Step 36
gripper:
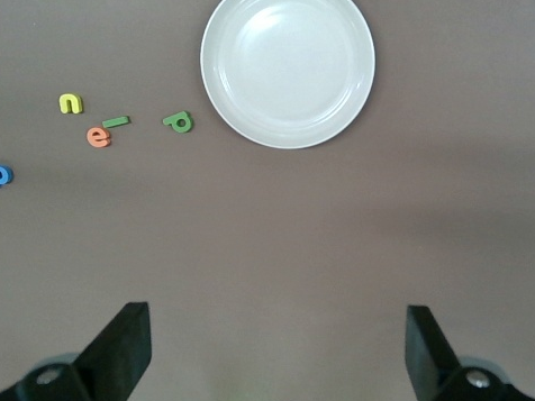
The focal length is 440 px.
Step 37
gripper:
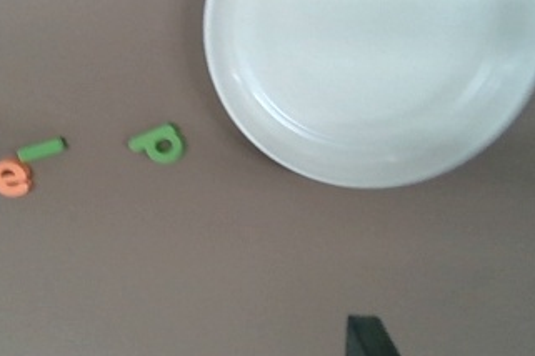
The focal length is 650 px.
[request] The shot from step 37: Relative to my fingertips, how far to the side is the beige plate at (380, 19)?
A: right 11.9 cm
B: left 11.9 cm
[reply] A
